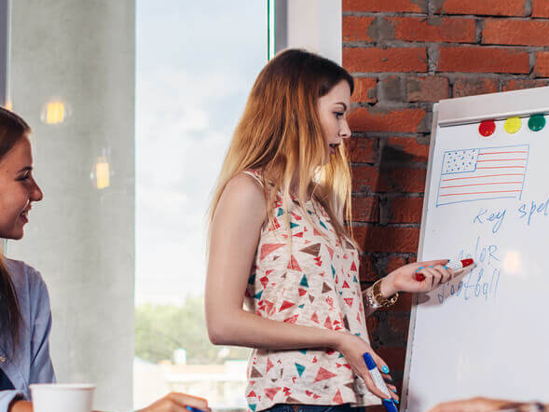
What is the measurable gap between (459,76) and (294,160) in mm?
742

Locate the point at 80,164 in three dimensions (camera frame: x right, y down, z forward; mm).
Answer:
(-621, -134, 3159)

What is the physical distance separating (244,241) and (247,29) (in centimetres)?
116

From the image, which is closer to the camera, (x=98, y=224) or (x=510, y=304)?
(x=510, y=304)

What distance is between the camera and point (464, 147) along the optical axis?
2481 millimetres

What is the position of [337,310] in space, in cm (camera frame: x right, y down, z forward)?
(15, 25, 230)

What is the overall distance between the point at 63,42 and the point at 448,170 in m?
1.41

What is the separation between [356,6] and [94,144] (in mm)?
974

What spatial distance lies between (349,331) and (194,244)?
928mm

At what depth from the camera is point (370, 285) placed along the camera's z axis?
2733 millimetres

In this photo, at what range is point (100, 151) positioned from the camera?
10.4ft

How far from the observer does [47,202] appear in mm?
3141

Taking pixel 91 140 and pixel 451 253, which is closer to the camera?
pixel 451 253

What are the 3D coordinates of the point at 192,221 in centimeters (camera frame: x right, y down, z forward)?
(-26, 5, 315)

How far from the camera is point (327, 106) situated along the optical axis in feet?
7.96

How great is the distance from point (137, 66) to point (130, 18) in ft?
0.54

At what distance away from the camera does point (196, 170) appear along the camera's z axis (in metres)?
3.17

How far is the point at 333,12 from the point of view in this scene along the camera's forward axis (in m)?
2.83

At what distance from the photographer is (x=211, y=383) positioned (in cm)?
310

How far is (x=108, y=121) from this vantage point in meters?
3.18

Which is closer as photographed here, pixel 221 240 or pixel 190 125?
pixel 221 240
